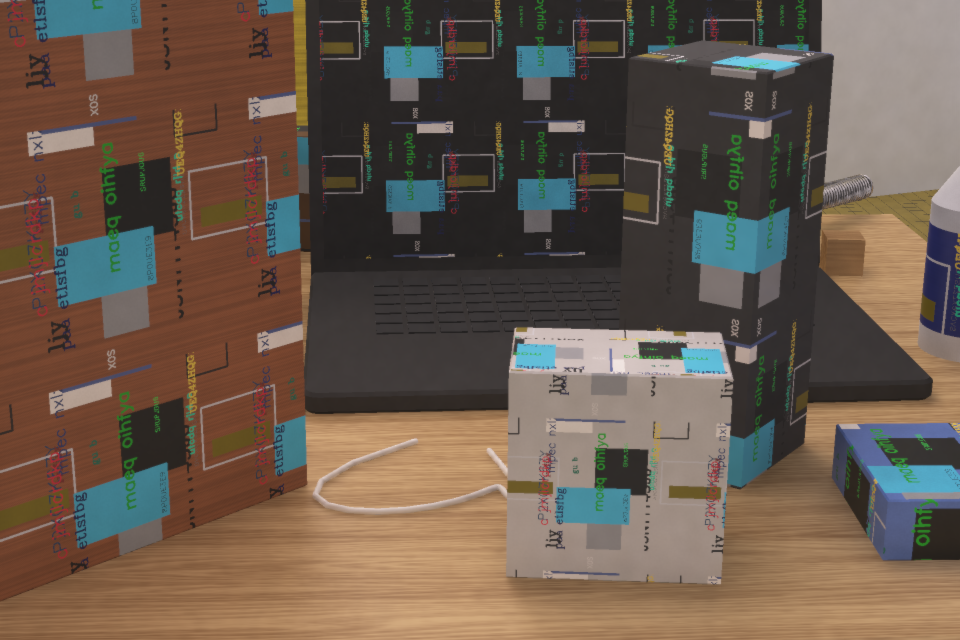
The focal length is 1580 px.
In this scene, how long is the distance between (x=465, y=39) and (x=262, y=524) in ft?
1.450

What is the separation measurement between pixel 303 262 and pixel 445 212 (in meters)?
0.123

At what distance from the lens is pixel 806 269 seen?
765 mm

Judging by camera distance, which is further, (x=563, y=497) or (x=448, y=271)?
(x=448, y=271)

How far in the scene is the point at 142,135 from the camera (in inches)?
25.24

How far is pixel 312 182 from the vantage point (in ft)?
3.430

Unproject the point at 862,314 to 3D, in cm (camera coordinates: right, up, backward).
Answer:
(23.5, 0.3, -97.3)

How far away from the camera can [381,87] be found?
3.422ft

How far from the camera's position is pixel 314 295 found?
100.2 cm

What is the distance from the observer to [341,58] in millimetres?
1039

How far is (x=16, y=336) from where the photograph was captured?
2.032 ft

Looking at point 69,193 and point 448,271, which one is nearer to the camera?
point 69,193

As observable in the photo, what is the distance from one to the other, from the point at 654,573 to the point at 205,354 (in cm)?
21.5

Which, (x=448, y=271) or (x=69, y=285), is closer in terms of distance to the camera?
(x=69, y=285)

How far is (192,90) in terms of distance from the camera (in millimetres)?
654

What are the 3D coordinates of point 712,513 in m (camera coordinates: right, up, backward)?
(0.096, -0.080, -0.650)

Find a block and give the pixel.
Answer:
(842,252)

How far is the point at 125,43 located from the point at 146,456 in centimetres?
17.6
